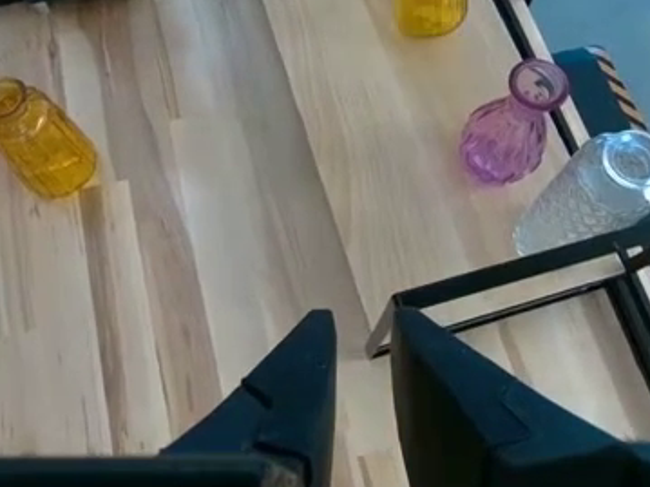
| end effector lateral offset to the small amber vase @ 46,147 | left: 0.215 m |
| fingertip approach distance the small amber vase @ 46,147 | 0.351 m |
